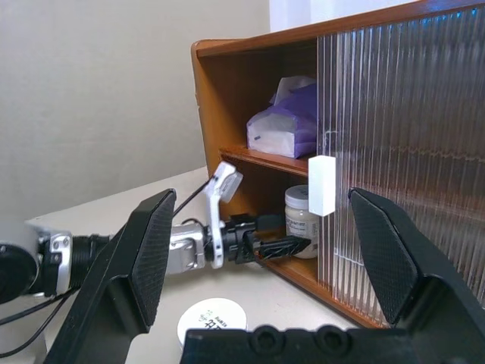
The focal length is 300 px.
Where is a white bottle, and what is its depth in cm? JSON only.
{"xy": [301, 223], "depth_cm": 36.3}
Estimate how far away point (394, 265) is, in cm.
7.6
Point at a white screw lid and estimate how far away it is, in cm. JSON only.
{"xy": [209, 314], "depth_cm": 24.8}
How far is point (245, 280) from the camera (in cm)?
39.5
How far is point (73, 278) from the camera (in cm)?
30.5
